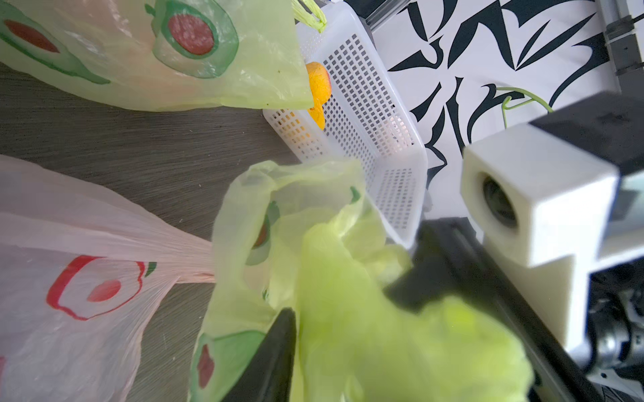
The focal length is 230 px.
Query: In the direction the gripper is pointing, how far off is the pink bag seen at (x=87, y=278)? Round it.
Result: 7 cm forward.
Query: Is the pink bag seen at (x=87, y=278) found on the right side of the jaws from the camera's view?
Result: No.
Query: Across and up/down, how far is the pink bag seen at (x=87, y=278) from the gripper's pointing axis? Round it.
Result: 19 cm left, then 5 cm down.
